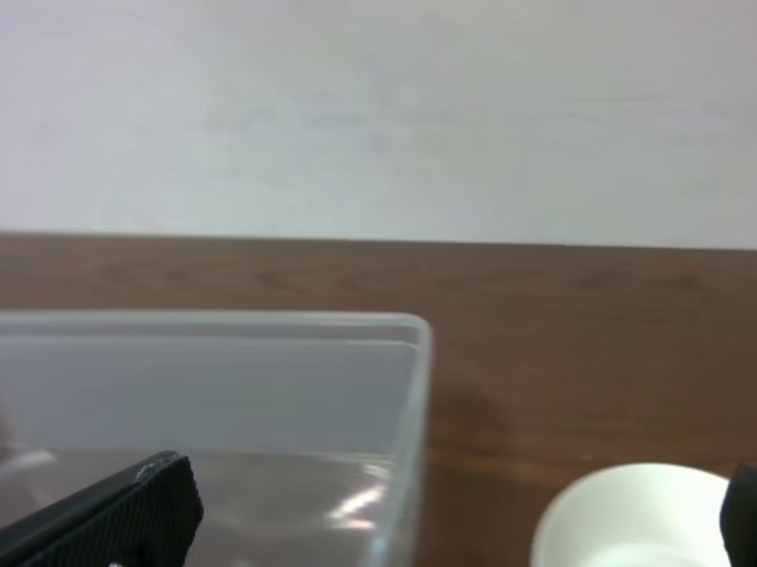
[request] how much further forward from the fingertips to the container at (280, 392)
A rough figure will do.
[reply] About 20 centimeters.
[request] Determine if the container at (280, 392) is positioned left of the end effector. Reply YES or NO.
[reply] YES
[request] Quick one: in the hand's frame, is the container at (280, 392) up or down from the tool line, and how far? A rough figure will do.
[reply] 11 centimeters down.
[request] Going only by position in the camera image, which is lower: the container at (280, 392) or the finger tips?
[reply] The finger tips.
